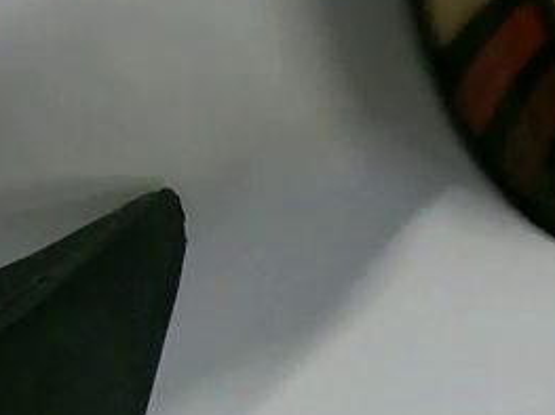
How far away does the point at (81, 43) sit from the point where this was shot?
about 5.3 in

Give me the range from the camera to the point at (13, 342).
about 3.9 in

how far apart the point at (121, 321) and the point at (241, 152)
about 1.6 in

